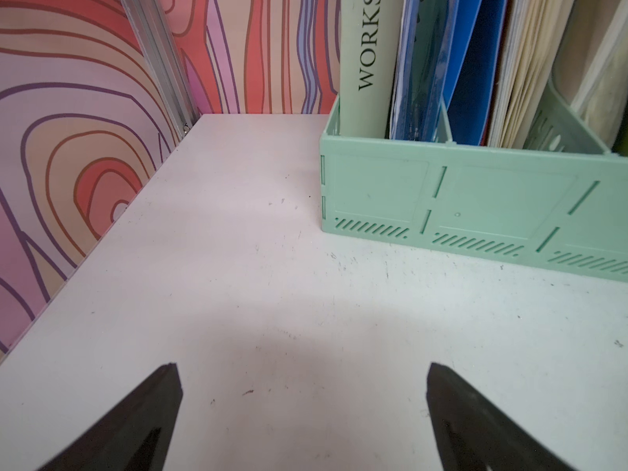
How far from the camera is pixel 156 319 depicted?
0.195 metres

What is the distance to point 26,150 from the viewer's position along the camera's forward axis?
0.737ft

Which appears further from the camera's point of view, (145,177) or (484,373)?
(145,177)

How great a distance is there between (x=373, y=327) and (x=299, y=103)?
33.5 cm

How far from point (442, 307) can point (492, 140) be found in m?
0.130

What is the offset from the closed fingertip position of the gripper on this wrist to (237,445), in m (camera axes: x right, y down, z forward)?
(-0.038, 0.061, 0.051)

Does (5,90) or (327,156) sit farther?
(5,90)

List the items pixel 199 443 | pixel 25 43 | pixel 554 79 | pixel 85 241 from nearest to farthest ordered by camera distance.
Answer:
pixel 199 443, pixel 554 79, pixel 25 43, pixel 85 241

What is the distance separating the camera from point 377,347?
178mm

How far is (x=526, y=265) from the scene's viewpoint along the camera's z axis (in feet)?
0.684

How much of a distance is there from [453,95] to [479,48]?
1.23 inches

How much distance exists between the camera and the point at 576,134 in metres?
0.173

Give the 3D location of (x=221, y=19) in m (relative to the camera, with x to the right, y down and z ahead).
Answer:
(-0.125, -0.272, 0.343)

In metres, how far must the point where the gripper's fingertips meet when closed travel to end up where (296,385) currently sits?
0.079

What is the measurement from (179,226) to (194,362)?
0.133 metres

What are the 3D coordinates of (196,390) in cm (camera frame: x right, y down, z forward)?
(-7.5, 9.2, 16.4)

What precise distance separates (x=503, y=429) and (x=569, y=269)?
0.628ft

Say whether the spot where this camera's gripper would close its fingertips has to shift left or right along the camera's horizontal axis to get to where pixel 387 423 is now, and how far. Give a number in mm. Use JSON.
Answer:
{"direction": "right", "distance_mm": 46}

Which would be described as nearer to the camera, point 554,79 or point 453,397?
point 453,397

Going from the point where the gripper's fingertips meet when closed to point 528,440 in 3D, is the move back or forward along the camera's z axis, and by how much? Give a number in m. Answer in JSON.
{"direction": "back", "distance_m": 0.030}

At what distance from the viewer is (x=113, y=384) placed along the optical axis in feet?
0.549

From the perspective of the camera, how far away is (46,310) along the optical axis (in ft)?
0.668

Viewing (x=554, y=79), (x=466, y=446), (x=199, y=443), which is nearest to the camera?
(x=466, y=446)

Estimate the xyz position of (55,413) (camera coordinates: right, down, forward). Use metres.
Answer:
(-0.163, 0.104, 0.158)

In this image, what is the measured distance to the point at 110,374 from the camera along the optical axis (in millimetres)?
171

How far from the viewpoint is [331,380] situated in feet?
0.545

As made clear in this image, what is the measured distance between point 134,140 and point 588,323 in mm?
488
